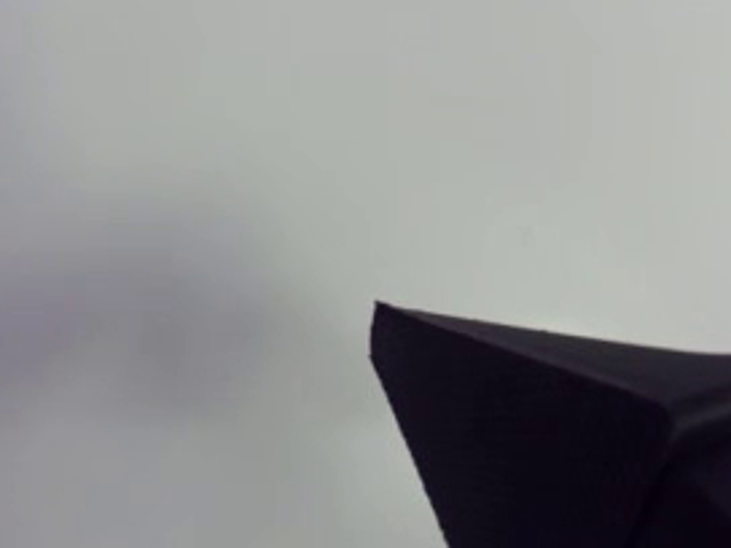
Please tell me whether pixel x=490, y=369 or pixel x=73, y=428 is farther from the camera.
It's pixel x=73, y=428.

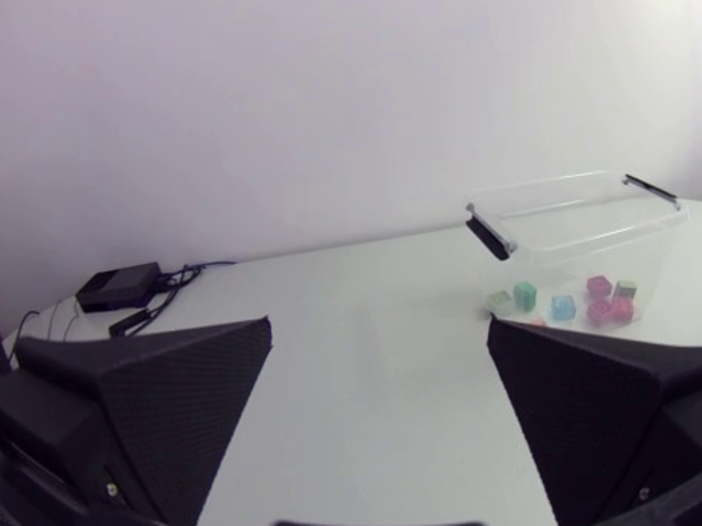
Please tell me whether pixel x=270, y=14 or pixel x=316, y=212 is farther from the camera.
It's pixel x=316, y=212.

